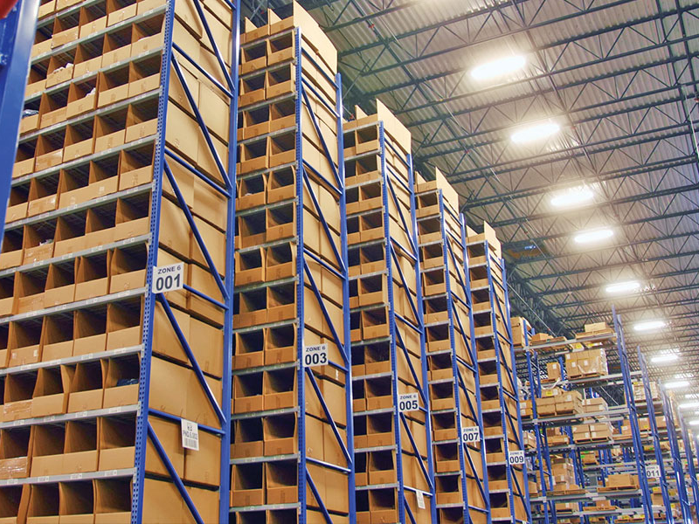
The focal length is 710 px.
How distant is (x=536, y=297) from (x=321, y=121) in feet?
69.2

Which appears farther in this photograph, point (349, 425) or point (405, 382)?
point (405, 382)

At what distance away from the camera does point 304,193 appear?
348 inches

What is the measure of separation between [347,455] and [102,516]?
137 inches

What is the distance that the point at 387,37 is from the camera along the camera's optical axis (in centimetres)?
1712

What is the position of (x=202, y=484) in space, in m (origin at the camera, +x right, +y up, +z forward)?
(-1.31, -1.97, 6.28)

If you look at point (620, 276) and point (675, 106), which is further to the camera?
point (620, 276)

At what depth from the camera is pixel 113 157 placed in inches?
278

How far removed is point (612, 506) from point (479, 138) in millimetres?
10347

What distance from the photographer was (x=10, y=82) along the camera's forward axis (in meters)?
2.56

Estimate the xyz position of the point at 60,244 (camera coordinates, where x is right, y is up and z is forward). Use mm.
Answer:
(-2741, 162, 6686)

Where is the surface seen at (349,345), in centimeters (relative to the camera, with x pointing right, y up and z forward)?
(0, -105, 894)

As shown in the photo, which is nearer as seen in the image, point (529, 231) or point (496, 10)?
point (496, 10)

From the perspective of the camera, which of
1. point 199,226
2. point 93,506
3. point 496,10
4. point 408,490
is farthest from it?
point 496,10

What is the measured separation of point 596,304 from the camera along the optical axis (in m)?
29.9

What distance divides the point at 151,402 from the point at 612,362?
36861mm

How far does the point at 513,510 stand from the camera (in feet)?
44.3

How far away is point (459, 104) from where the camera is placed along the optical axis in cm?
1916

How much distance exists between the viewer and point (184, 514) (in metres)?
5.83

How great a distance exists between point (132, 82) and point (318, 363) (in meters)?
3.47

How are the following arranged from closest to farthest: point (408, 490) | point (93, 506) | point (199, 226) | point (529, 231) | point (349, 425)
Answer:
1. point (93, 506)
2. point (199, 226)
3. point (349, 425)
4. point (408, 490)
5. point (529, 231)

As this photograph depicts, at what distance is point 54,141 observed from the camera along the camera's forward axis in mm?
7623

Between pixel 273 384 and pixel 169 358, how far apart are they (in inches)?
88.3
